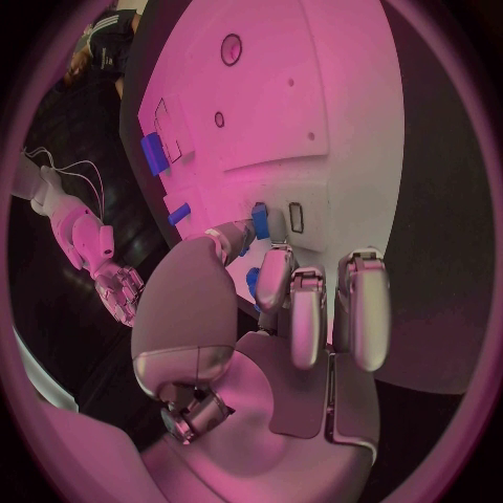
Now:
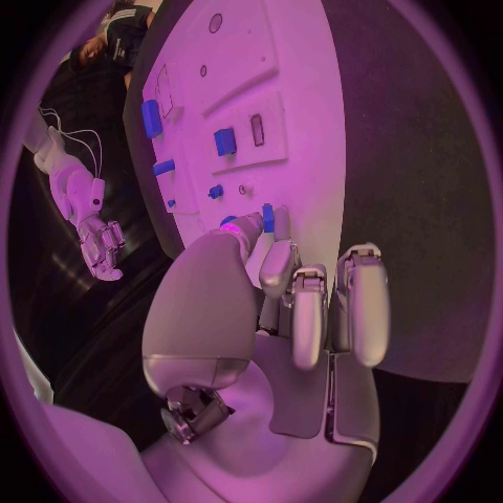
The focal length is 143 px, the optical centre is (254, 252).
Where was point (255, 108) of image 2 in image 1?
[295, 194]
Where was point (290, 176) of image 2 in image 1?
[325, 263]
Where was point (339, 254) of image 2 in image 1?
hidden
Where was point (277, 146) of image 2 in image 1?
[316, 240]
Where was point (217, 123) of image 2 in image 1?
[243, 189]
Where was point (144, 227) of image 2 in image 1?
[153, 232]
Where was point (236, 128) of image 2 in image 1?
[269, 206]
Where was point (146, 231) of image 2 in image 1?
[155, 234]
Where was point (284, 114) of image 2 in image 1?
[328, 210]
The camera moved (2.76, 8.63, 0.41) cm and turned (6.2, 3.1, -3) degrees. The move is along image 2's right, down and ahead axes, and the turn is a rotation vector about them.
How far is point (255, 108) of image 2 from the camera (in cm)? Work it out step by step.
In image 1: (295, 194)
Lens distortion: too large to triangulate
Estimated depth: about 10.9 cm
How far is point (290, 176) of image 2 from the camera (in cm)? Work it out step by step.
In image 1: (325, 263)
Lens distortion: too large to triangulate
Estimated depth: about 13.0 cm
